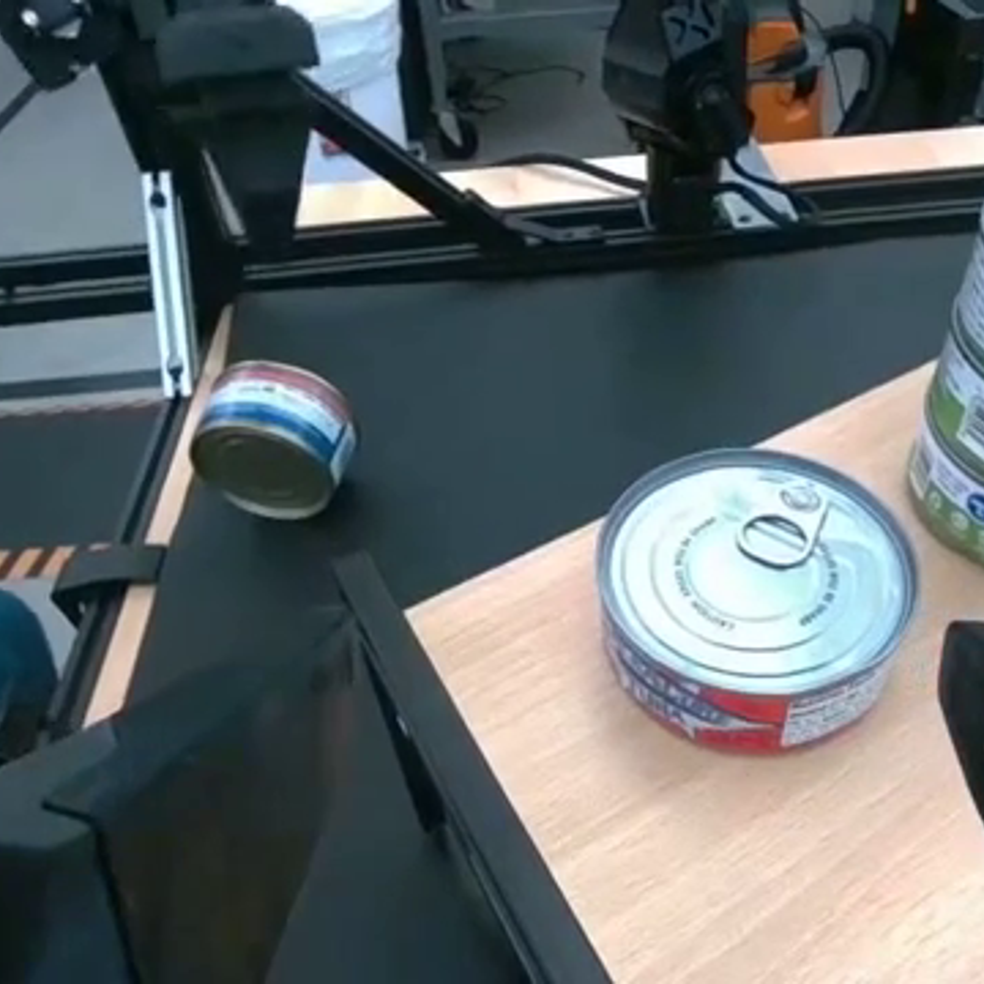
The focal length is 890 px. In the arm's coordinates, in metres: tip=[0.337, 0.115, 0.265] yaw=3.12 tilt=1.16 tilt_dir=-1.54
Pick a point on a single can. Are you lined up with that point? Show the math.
Single can: pixel (758, 594)
Going straight down, the gripper lands: below the image
Gap right in the image ~ 0.027 m
Gap up in the image ~ 0.086 m
Image right, in the arm's axes = (cos(yaw), sin(yaw)) = (cos(3.12), sin(3.12)) = (-1.000, 0.022)
Image up, in the arm's axes = (-sin(yaw), cos(yaw)) = (-0.022, -1.000)
Move = gap right * image right + gap up * image up = 0.027 * (-1.000, 0.022) + 0.086 * (-0.022, -1.000) = (-0.029, -0.085) m
Target = tip + move = (0.337, 0.115) + (-0.029, -0.085) = (0.308, 0.030) m
Distance to move = sqrt((-0.029)**2 + (-0.085)**2) = 0.090 m
Lined up (within 0.02 m)? 0.090 >= 0.02, so no
